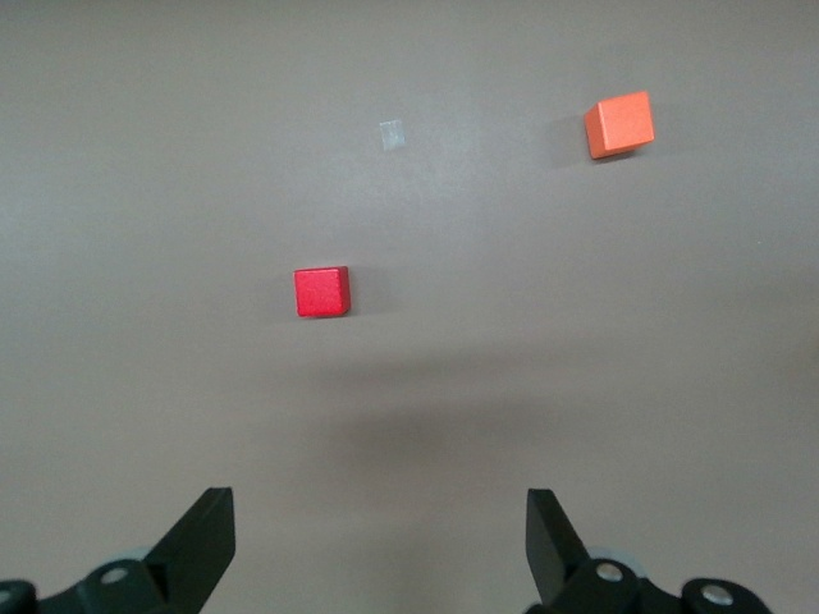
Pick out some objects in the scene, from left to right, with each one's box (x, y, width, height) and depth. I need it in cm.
- red cube: [294, 266, 57, 51]; 51.8 cm
- clear tape piece: [380, 119, 26, 33]; 54.8 cm
- orange cube: [585, 91, 70, 68]; 49.3 cm

